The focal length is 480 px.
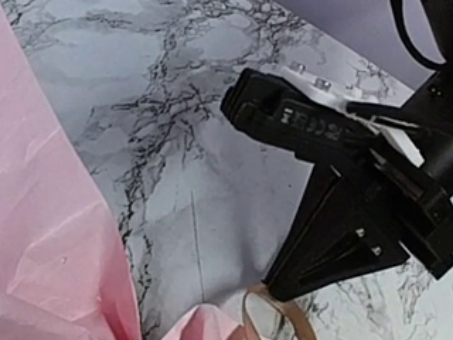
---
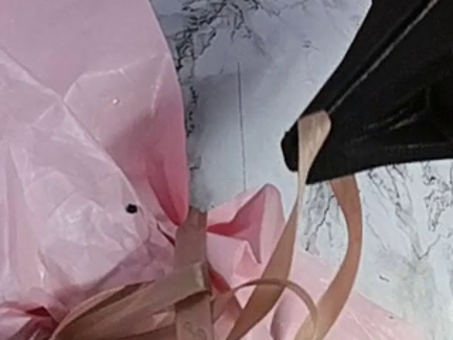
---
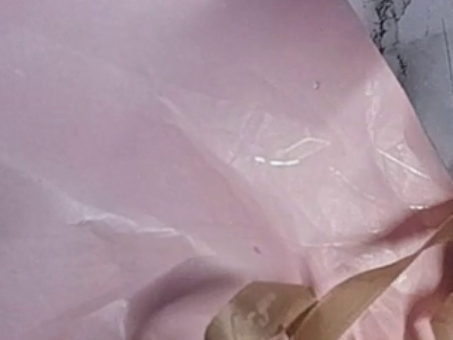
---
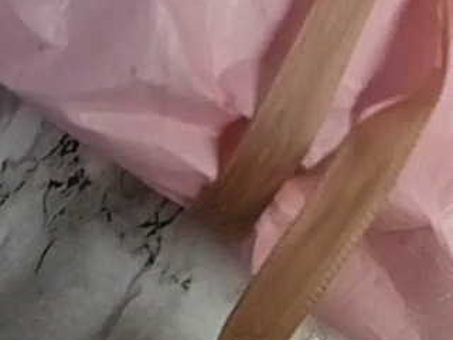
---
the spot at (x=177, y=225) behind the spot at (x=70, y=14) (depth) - 3 centimetres.
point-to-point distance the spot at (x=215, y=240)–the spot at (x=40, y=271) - 4 centimetres.
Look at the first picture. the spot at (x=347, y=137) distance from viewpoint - 21 centimetres.
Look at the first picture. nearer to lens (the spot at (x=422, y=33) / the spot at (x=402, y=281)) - The spot at (x=402, y=281).
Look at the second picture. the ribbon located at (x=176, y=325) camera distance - 12 centimetres.
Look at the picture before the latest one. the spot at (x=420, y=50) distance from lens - 23 centimetres.
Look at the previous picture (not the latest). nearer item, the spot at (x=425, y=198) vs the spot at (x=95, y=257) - The spot at (x=95, y=257).
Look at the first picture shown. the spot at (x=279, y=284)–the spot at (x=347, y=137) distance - 9 centimetres.
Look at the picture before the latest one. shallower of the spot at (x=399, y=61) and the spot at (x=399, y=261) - The spot at (x=399, y=261).
